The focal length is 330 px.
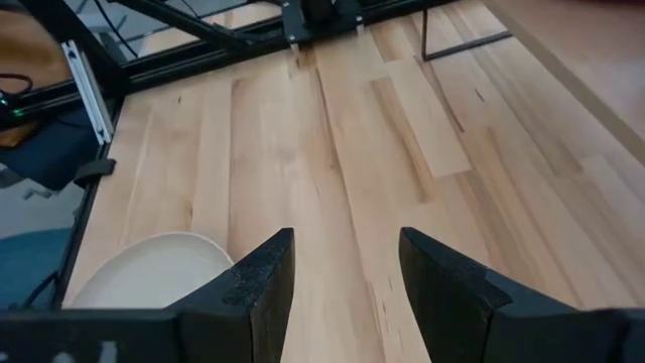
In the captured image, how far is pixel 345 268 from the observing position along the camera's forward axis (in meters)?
0.315

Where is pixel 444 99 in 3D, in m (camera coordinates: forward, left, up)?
(0.407, -0.155, 0.106)

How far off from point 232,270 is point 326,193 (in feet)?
0.971

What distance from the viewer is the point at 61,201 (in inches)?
43.24

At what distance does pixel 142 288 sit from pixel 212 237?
89 millimetres

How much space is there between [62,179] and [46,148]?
11.0 centimetres

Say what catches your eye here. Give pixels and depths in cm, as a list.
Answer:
- beige plate (151, 267): 36.0 cm

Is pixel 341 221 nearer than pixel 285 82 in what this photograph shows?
Yes

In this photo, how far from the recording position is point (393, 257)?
1.022 ft

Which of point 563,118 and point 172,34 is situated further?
point 172,34

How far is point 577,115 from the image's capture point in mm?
354

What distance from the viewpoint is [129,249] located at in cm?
35.3

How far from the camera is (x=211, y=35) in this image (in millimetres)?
504

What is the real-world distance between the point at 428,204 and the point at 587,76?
0.558ft

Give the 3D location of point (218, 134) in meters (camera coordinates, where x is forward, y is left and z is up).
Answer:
(0.459, 0.144, 0.070)

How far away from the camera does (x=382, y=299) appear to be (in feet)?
0.958

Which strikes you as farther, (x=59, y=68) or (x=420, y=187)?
(x=59, y=68)

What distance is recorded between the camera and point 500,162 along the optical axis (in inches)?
13.48
